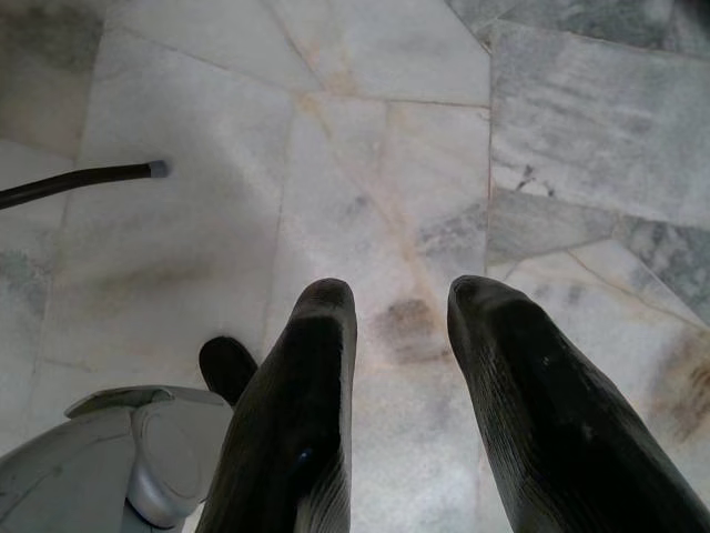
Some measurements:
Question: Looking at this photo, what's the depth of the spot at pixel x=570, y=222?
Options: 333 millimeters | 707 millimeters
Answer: 707 millimeters

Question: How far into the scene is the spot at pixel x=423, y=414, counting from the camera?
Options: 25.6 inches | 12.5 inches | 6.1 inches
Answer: 25.6 inches

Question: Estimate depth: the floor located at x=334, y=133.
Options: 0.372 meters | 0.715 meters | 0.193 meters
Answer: 0.715 meters

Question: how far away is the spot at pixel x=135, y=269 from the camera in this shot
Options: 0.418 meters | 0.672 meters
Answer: 0.672 meters

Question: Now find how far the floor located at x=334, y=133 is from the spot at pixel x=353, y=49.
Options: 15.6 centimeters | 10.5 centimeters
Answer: 15.6 centimeters

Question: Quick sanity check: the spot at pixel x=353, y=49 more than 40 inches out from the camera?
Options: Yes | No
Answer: No

